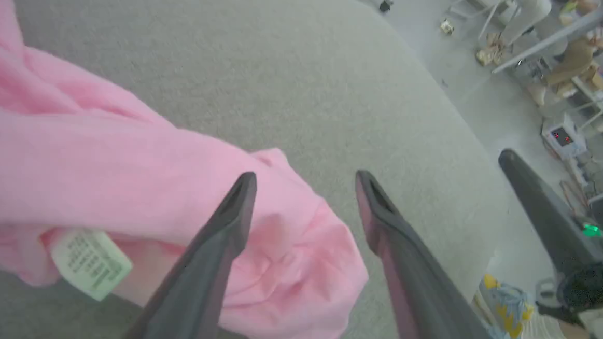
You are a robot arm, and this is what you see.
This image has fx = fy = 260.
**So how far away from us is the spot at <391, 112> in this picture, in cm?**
31.9 centimetres

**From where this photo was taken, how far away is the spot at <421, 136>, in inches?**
13.3 inches

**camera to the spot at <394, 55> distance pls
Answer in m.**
0.407 metres

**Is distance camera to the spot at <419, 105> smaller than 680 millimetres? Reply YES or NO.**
YES

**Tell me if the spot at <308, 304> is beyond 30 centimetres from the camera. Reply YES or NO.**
NO

